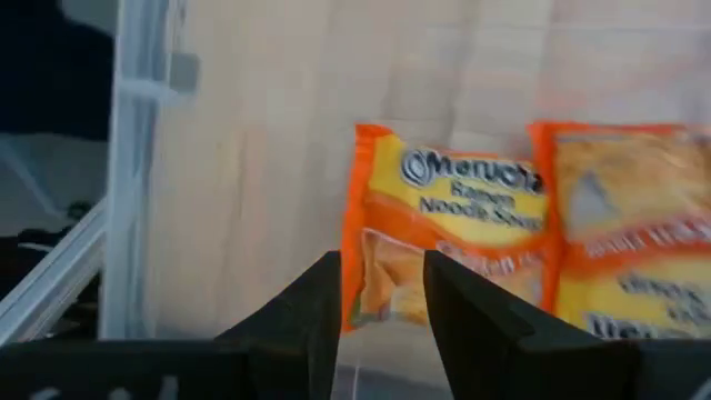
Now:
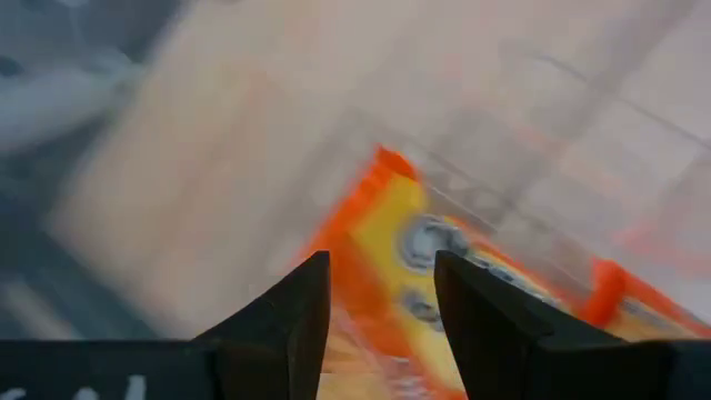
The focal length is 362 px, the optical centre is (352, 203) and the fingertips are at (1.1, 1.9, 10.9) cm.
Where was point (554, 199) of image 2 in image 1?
[476, 102]
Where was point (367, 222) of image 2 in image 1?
[373, 176]
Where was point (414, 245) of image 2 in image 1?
[412, 167]
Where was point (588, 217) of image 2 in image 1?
[504, 101]
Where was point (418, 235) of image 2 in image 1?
[412, 160]
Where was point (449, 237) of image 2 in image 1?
[431, 154]
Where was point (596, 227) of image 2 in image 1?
[513, 104]
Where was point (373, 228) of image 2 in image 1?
[380, 176]
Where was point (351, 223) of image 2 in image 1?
[364, 182]
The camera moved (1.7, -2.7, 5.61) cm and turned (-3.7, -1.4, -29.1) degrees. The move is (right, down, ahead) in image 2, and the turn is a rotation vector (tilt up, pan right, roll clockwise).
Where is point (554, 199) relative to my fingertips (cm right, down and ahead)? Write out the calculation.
Match in image 1: (476, 102)
Lens distortion: small
Without the rotation = (476, 102) rotated by (3.7, 1.4, 29.1) degrees = (528, 154)
Disparity in y = 154 - 199 = -45 px
Pixels from centre = 154 - 203 = -49 px
Depth = (focal length * move down - pixels from centre * move ahead) / disparity = (362 * (-2.7) - (-49) * 5.61) / (-45) = (-977.4 - (-274.89)) / (-45) = -702.51 / (-45) = 15.6 cm
Right of the camera = (x - centre x) * depth / focal length = (554 - 352) * 15.6 / 362 = 8.7 cm
Down from the camera = (y - centre y) * depth / focal length = (199 - 203) * 15.6 / 362 = -0.2 cm
From the fingertips = (right, down, depth) - fingertips = (8.7, -0.2, 15.6) - (1.1, 1.9, 10.9) = (7.6, -2.1, 4.7) cm
Between the fingers? no
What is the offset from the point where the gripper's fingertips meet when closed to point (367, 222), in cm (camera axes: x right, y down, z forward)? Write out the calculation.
Match in image 1: (373, 176)
Lens distortion: small
Without the rotation = (373, 176) rotated by (3.7, 1.4, 29.1) degrees = (398, 169)
Disparity in y = 169 - 222 = -53 px
Pixels from centre = 169 - 203 = -34 px
Depth = (focal length * move down - pixels from centre * move ahead) / disparity = (362 * (-2.7) - (-34) * 5.61) / (-53) = (-977.4 - (-190.74)) / (-53) = -786.66 / (-53) = 14.8 cm
Right of the camera = (x - centre x) * depth / focal length = (367 - 352) * 14.8 / 362 = 0.6 cm
Down from the camera = (y - centre y) * depth / focal length = (222 - 203) * 14.8 / 362 = 0.8 cm
From the fingertips = (right, down, depth) - fingertips = (0.6, 0.8, 14.8) - (1.1, 1.9, 10.9) = (-0.5, -1.1, 3.9) cm
Between the fingers? no
